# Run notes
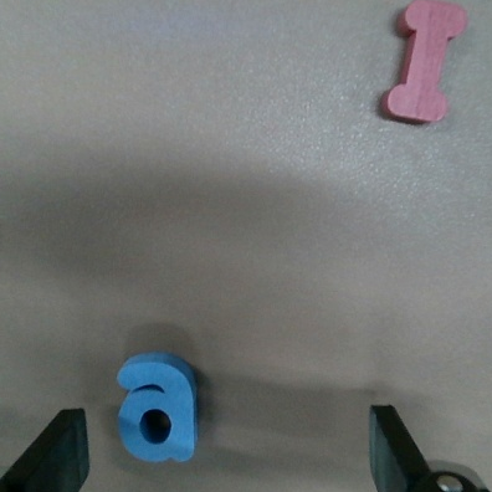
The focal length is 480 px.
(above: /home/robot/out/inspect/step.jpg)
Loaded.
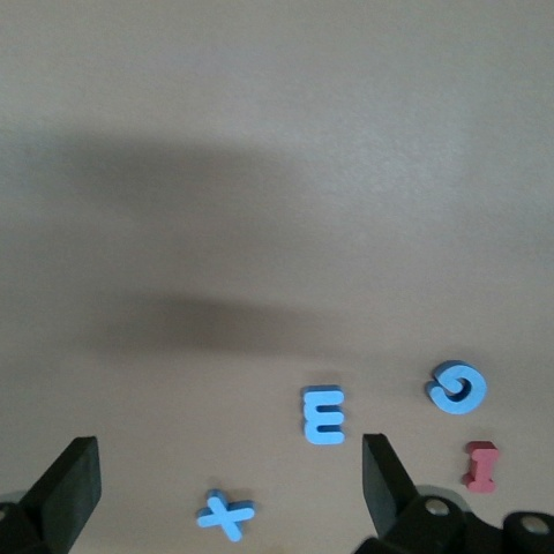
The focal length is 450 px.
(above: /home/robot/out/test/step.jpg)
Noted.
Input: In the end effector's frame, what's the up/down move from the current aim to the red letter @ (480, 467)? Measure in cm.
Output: It's 7cm down.
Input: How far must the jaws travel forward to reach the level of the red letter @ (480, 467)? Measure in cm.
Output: It's 10cm.
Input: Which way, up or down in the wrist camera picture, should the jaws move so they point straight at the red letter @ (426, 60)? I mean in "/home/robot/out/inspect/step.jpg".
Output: Shift up, then it points at the red letter @ (426, 60).
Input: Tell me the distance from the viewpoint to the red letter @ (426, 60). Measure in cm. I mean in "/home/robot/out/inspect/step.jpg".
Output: The depth is 13cm.
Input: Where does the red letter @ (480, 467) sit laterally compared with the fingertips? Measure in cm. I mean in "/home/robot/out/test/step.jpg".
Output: Close to 15cm right.
